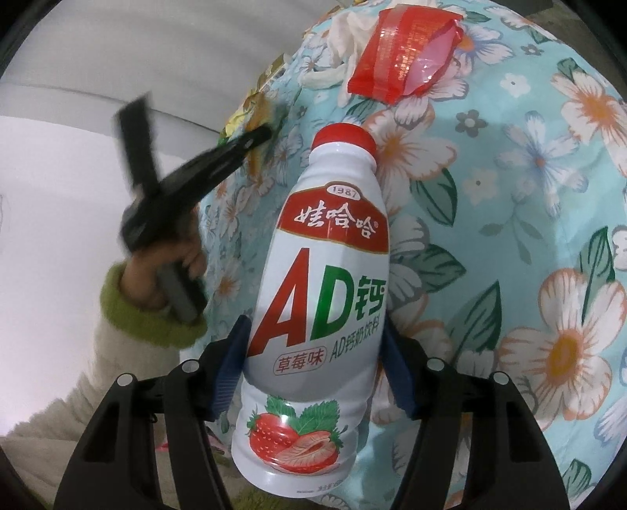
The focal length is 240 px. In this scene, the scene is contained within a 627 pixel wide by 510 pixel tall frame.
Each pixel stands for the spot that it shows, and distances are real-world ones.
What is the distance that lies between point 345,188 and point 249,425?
0.337 ft

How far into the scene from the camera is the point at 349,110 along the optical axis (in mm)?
162

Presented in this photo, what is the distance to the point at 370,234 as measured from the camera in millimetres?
94

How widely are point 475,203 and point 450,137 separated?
4.1 centimetres

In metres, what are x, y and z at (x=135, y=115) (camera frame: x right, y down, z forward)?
(-0.120, -0.099, 0.110)

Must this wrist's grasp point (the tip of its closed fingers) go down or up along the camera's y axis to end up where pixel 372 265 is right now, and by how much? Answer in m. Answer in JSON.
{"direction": "up", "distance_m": 0.034}

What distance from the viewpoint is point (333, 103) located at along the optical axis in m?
0.180

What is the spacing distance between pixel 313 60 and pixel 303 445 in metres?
0.321

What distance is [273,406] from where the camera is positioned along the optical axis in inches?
2.88

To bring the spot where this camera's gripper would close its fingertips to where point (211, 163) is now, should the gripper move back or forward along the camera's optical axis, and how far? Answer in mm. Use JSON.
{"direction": "forward", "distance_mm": 25}

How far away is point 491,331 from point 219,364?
105 millimetres

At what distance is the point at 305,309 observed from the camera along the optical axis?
0.081 meters

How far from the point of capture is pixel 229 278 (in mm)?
253

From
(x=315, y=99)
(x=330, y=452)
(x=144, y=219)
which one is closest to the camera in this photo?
(x=330, y=452)

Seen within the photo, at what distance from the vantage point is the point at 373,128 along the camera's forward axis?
0.142m

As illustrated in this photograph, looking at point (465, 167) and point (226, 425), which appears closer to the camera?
point (465, 167)

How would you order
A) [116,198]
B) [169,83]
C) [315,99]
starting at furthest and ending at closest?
[116,198]
[169,83]
[315,99]

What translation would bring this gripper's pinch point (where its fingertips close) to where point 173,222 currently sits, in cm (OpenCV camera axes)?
(-10.3, -6.4, 2.7)

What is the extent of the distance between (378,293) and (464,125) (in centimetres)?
10.1

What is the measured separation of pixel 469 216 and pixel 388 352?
0.069 m

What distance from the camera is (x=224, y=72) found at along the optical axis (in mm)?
791

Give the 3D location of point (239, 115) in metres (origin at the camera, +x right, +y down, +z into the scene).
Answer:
(-0.127, -0.259, 0.364)

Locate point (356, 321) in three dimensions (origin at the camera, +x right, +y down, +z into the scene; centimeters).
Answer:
(1.6, 2.2, 8.4)

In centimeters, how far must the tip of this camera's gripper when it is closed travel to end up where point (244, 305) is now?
11.2

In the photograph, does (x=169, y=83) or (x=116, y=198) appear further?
(x=116, y=198)

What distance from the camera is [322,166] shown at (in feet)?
0.347

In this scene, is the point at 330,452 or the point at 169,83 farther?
the point at 169,83
